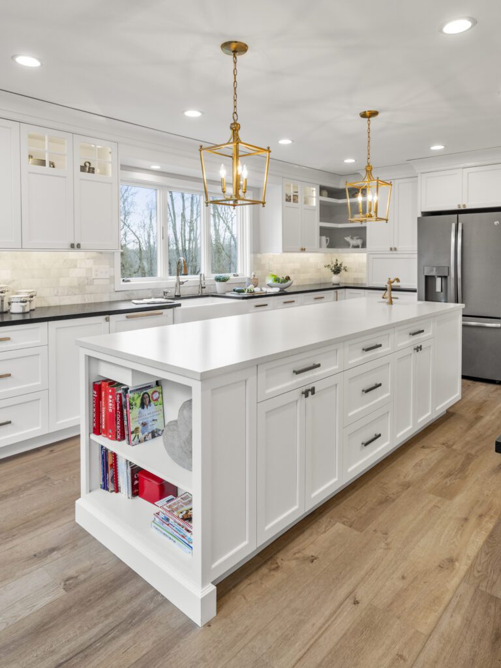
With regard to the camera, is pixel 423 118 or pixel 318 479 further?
pixel 423 118

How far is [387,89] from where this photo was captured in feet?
10.8

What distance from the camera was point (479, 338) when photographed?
5.08 m

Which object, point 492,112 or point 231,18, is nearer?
point 231,18

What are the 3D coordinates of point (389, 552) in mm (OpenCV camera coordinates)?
(618, 973, 2152)

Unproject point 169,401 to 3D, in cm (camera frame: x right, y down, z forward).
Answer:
(-36, 30, 217)

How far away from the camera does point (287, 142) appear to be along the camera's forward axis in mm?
4699

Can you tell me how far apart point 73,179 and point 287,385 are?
2.73m

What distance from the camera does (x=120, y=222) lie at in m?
4.41

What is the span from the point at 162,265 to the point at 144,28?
290 cm

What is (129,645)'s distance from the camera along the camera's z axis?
1626 mm

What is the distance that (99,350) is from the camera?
2.14m

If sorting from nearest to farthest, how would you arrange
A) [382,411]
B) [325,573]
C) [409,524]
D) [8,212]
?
[325,573] → [409,524] → [382,411] → [8,212]

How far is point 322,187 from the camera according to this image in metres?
6.85

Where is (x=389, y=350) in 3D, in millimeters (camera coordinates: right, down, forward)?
(841, 100, 2914)

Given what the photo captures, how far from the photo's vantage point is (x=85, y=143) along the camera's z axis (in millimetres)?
3898

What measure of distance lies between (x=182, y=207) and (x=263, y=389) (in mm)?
3922

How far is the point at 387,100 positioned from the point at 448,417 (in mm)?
2516

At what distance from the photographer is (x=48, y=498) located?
2652mm

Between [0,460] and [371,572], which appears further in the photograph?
[0,460]

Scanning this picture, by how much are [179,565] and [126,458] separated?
1.63 ft

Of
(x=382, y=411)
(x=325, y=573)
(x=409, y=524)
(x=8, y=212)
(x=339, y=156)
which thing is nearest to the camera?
(x=325, y=573)

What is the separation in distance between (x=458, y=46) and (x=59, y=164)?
286cm
